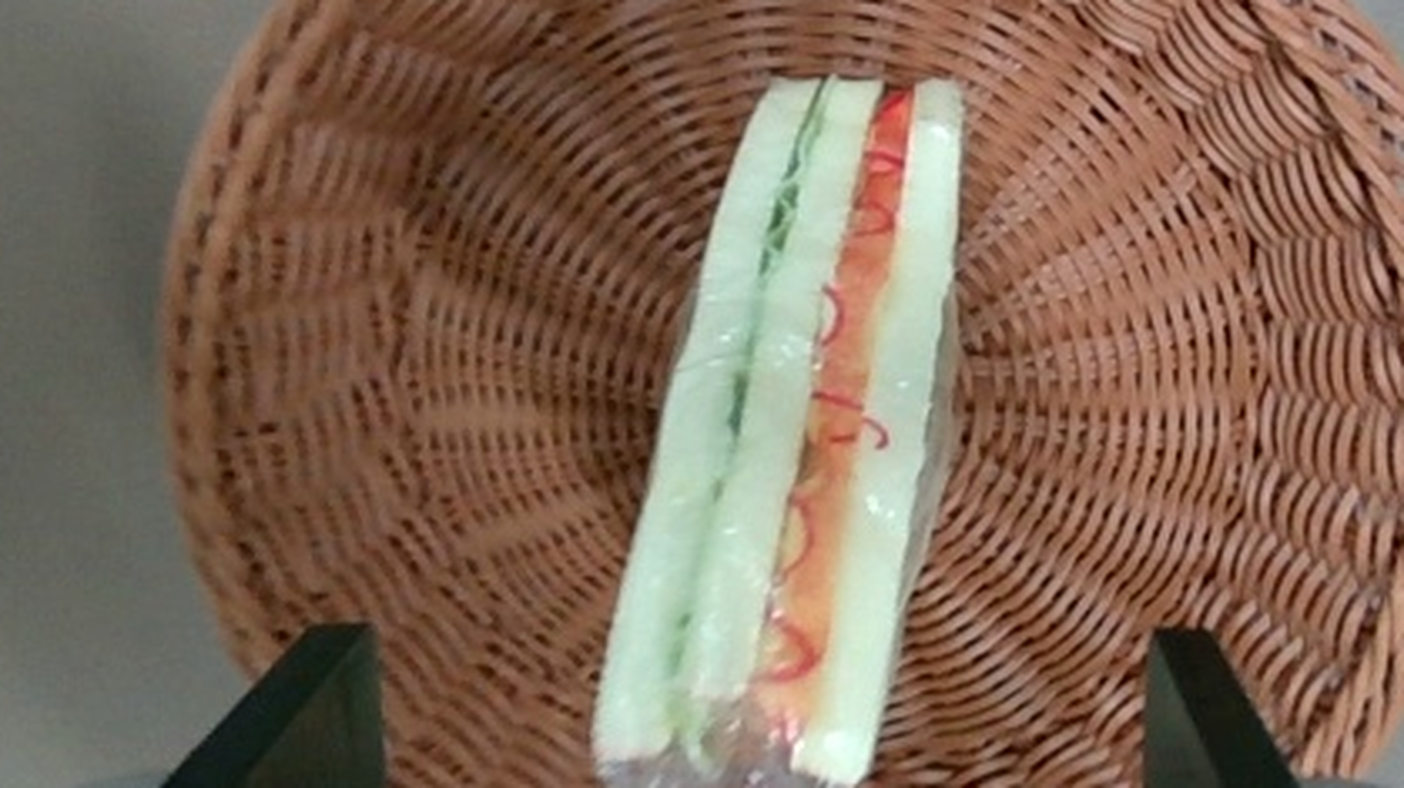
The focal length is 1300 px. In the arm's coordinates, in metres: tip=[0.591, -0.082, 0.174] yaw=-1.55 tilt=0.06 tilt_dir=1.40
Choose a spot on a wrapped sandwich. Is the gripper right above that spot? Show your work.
Wrapped sandwich: pixel (785, 467)
Going straight down, the gripper lands at: (824, 453)
Offset right in the image ≈ -0.007 m
Offset up in the image ≈ -0.003 m
Image right, in the arm's axes = (cos(yaw), sin(yaw)) = (cos(-1.55), sin(-1.55)) = (0.021, -1.000)
Image up, in the arm's axes = (-sin(yaw), cos(yaw)) = (1.000, 0.021)
Move = offset right × image right + offset up × image up = -0.007 × (0.021, -1.000) + (-0.003) × (1.000, 0.021) = (-0.003, 0.007) m
Target = tip + move = (0.591, -0.082) + (-0.003, 0.007) = (0.588, -0.075) m
Distance to move = √((-0.003)² + 0.007²) = 0.008 m
Lined up (within 0.02 m)? 0.008 < 0.02, so yes
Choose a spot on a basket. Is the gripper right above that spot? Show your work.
Basket: pixel (1197, 75)
Going straight down, the gripper lands at: (824, 453)
Offset right in the image ≈ 0.079 m
Offset up in the image ≈ 0.064 m
Image right, in the arm's axes = (cos(yaw), sin(yaw)) = (cos(-1.55), sin(-1.55)) = (0.021, -1.000)
Image up, in the arm's axes = (-sin(yaw), cos(yaw)) = (1.000, 0.021)
Move = offset right × image right + offset up × image up = 0.079 × (0.021, -1.000) + 0.064 × (1.000, 0.021) = (0.066, -0.078) m
Target = tip + move = (0.591, -0.082) + (0.066, -0.078) = (0.657, -0.160) m
Distance to move = √(0.066² + (-0.078)²) = 0.102 m
Lined up (within 0.02 m)? 0.102 ≥ 0.02, so no
